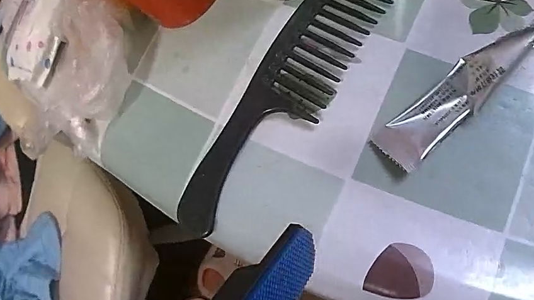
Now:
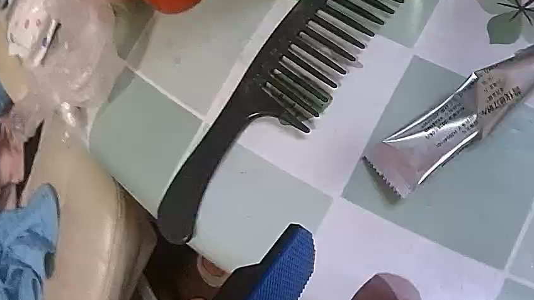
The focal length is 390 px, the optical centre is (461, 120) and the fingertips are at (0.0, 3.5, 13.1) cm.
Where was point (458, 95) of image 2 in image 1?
[449, 79]
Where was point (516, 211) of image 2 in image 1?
[509, 178]
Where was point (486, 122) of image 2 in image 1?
[476, 101]
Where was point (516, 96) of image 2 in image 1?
[500, 75]
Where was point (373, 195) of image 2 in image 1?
[380, 174]
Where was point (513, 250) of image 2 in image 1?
[510, 213]
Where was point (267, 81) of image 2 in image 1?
[275, 81]
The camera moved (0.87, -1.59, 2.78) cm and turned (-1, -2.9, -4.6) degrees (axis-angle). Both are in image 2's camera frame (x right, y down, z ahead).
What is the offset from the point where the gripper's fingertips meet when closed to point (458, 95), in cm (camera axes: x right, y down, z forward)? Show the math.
Match in image 1: (449, 79)
Lens distortion: small
Without the rotation = (449, 79) rotated by (1, 2.9, 4.6) degrees = (472, 72)
Parallax in y = 72 - 95 = -23 px
Pixels from centre = 72 - 120 = -48 px
Depth = (focal length * move down - pixels from centre * move ahead) / parallax = (390 * (-1.59) - (-48) * 2.78) / (-23) = (-620.1 - (-133.44)) / (-23) = -486.66 / (-23) = 21.2 cm
Right of the camera = (x - centre x) * depth / focal length = (458 - 461) * 21.2 / 390 = -0.2 cm
Down from the camera = (y - centre y) * depth / focal length = (95 - 120) * 21.2 / 390 = -1.4 cm
From the fingertips = (right, down, depth) - fingertips = (-0.2, -1.4, 21.2) - (0.0, 3.5, 13.1) = (-0.2, -4.9, 8.1) cm
Would closing now pinch that exact spot? no
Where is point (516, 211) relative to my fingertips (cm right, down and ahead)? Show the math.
Match in image 1: (509, 178)
Lens distortion: small
Without the rotation = (509, 178) rotated by (1, 2.9, 4.6) degrees = (524, 176)
Parallax in y = 176 - 211 = -35 px
Pixels from centre = 176 - 120 = 56 px
Depth = (focal length * move down - pixels from centre * move ahead) / parallax = (390 * (-1.59) - 56 * 2.78) / (-35) = (-620.1 - 155.68) / (-35) = -775.78 / (-35) = 22.2 cm
Right of the camera = (x - centre x) * depth / focal length = (516 - 461) * 22.2 / 390 = 3.1 cm
Down from the camera = (y - centre y) * depth / focal length = (211 - 120) * 22.2 / 390 = 5.2 cm
From the fingertips = (right, down, depth) - fingertips = (3.1, 5.2, 22.2) - (0.0, 3.5, 13.1) = (3.1, 1.7, 9.1) cm
Would closing now pinch that exact spot? no
